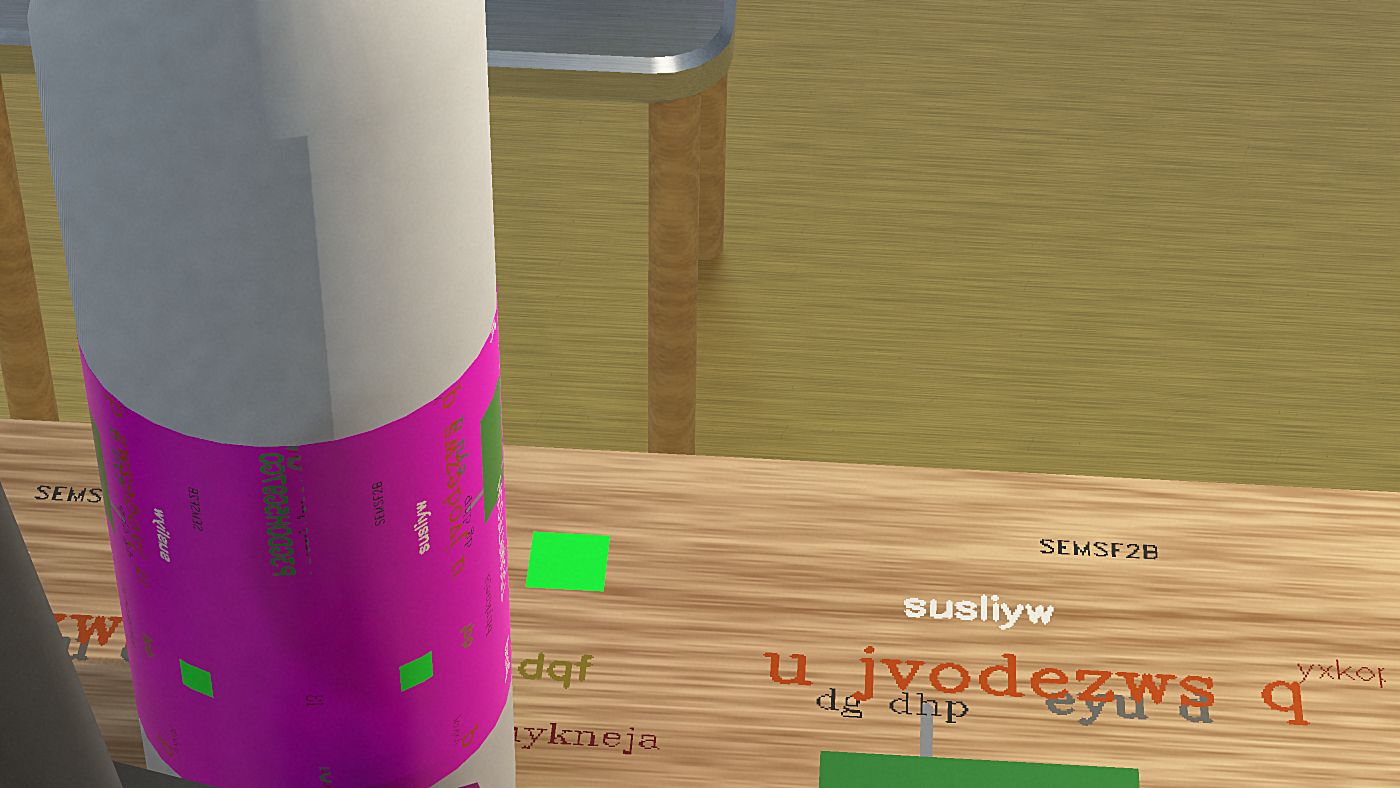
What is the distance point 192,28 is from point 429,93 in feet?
0.153

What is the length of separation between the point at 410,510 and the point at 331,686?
1.96 inches

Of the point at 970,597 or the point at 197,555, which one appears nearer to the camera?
the point at 197,555

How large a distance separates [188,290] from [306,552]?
0.237ft

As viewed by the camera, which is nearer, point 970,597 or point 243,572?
point 243,572

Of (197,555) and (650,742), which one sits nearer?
(197,555)

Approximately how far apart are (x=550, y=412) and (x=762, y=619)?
1330 mm

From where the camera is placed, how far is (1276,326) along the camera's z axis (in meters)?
2.213

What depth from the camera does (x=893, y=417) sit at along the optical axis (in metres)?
2.139

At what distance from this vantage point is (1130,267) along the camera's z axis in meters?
2.257

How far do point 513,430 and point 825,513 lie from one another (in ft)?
4.239

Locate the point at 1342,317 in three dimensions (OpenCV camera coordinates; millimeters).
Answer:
(450, -54, 2221)

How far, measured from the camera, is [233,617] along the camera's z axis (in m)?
0.671

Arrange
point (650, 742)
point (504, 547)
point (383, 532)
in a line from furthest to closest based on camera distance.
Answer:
point (650, 742) > point (504, 547) > point (383, 532)

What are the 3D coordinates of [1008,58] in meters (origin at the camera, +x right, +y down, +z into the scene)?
(0.237, -0.258, 2.438)

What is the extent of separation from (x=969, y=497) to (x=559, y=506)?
0.109 metres

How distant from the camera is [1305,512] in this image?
33.29 inches

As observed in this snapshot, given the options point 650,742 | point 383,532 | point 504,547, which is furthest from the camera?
point 650,742

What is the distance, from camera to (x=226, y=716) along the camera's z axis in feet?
2.277

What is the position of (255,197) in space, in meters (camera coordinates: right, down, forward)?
(-0.083, -0.037, 0.592)

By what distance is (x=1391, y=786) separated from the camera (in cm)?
77.6

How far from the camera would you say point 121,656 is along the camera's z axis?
2.631ft

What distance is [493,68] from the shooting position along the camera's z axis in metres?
1.670
